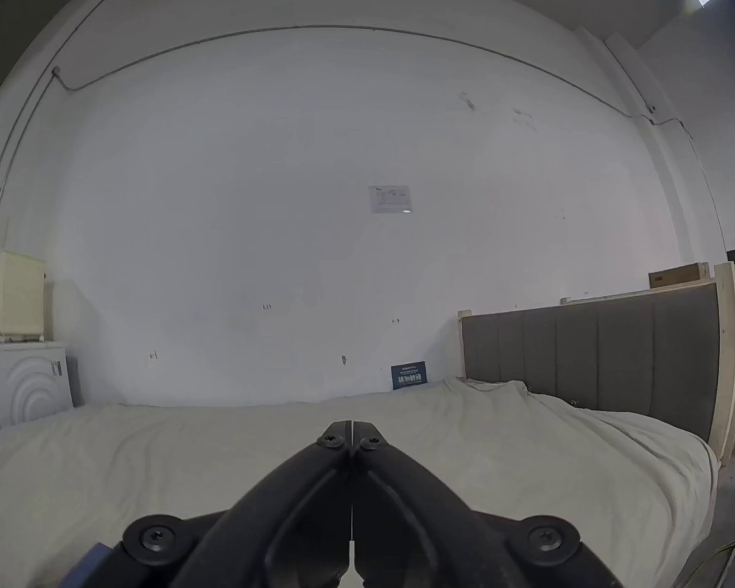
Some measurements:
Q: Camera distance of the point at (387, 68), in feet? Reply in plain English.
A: It's roughly 5.2 feet from the lens.
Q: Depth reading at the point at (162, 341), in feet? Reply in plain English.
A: Maybe 3.7 feet.
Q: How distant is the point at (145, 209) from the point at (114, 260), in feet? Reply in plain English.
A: Roughly 1.1 feet in a straight line.
